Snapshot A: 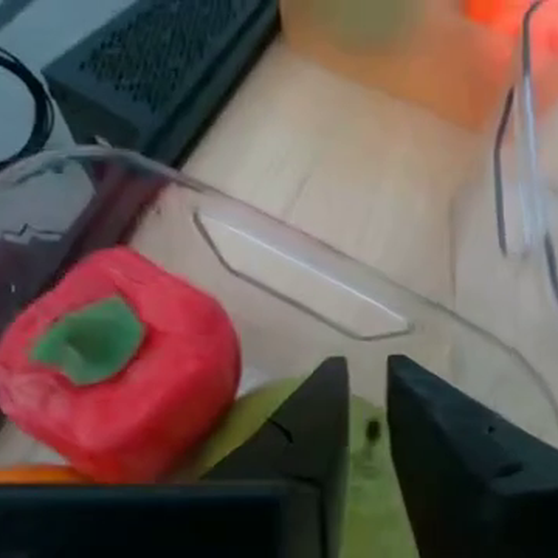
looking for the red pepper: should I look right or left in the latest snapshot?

left

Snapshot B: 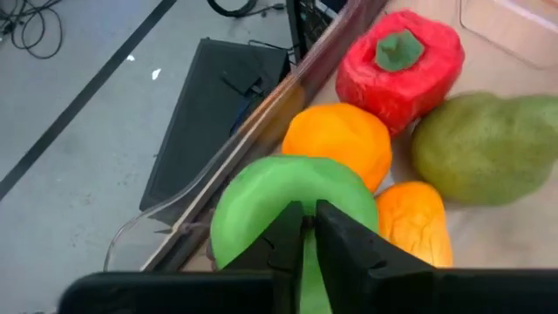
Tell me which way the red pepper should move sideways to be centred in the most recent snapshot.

left

